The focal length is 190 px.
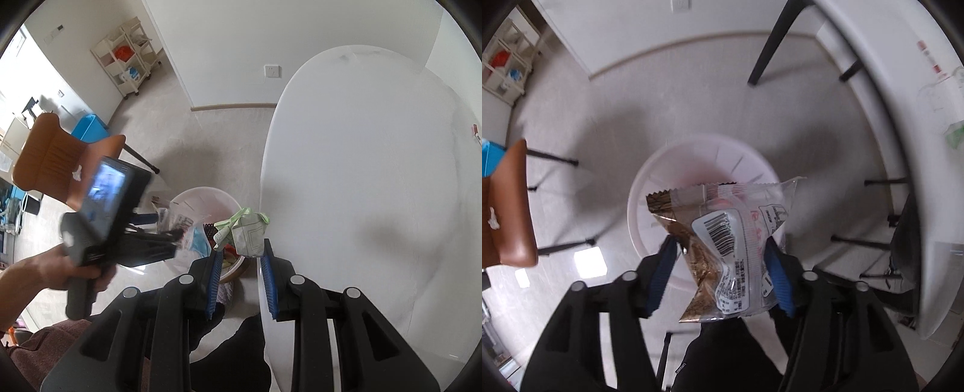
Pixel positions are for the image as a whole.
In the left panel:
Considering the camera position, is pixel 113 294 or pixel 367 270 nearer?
pixel 367 270

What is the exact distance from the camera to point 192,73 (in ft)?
3.263

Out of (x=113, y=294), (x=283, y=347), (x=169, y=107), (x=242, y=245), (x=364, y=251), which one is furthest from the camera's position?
(x=169, y=107)

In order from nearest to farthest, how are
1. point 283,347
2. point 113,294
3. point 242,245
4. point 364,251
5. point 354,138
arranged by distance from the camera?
point 242,245 < point 283,347 < point 364,251 < point 354,138 < point 113,294

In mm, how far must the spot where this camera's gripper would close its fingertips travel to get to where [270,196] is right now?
114

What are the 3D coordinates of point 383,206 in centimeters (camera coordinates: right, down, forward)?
(19.8, 1.2, 20.1)

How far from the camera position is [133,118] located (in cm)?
148.1

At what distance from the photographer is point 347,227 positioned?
0.664ft

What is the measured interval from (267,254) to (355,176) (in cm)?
19.8

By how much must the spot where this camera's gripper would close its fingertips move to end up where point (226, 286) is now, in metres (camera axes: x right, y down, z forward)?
(-0.069, 0.397, 0.710)

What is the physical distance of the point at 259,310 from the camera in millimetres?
812

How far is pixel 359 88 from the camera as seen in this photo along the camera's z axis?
0.278 metres

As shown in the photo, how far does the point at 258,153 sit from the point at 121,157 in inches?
44.82

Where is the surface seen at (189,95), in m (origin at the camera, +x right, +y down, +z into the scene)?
(-0.383, -0.767, 1.203)

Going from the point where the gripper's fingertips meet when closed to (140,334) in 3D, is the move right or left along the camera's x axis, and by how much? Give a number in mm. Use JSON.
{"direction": "left", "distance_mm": 41}

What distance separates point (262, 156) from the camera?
44.07 inches

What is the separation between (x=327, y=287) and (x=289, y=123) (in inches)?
9.30

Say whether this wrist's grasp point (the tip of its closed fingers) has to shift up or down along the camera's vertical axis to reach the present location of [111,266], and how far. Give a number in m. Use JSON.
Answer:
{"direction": "down", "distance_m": 0.033}

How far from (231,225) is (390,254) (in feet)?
0.733

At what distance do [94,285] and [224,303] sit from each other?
81.2cm

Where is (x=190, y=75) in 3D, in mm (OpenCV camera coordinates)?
(-340, -819, 1012)

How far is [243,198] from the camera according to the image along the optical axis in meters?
1.045

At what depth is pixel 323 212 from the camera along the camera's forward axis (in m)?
0.213

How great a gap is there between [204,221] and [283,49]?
3.242ft

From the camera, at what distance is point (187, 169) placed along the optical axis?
1166mm

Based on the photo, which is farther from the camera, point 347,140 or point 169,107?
point 169,107

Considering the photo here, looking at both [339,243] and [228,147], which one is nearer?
[339,243]
